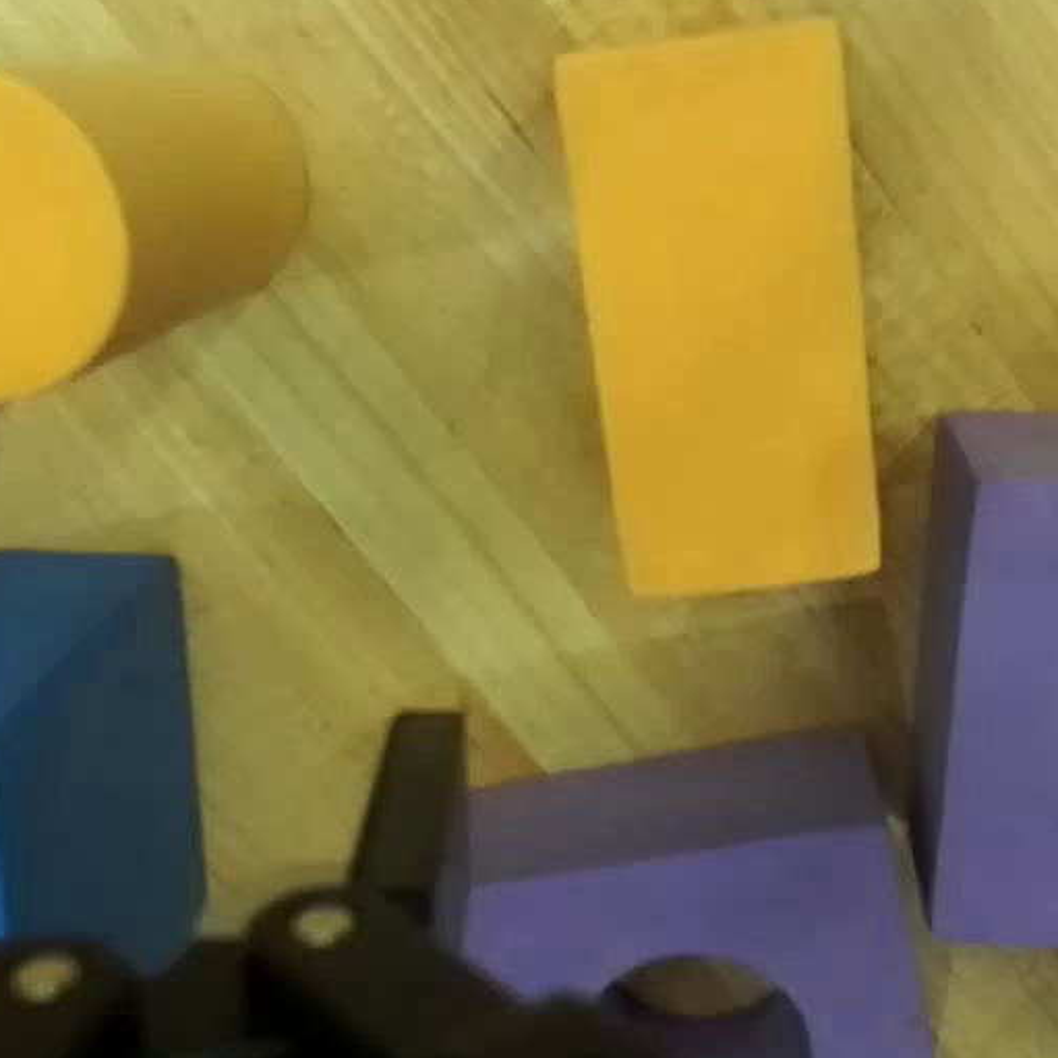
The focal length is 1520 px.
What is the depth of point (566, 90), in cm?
19.9
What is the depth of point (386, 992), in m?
0.105
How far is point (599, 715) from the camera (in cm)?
27.2
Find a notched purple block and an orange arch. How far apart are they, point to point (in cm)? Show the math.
Notched purple block: at (1023, 686), depth ≈ 22.3 cm
Orange arch: at (727, 311), depth ≈ 20.7 cm
Difference in the image plane ≈ 6.9 cm
Depth difference = 22.3 − 20.7 = 1.6 cm
Distance = √(difference in the image plane² + depth difference²) = √(6.9² + 1.6²) = 7.1 cm
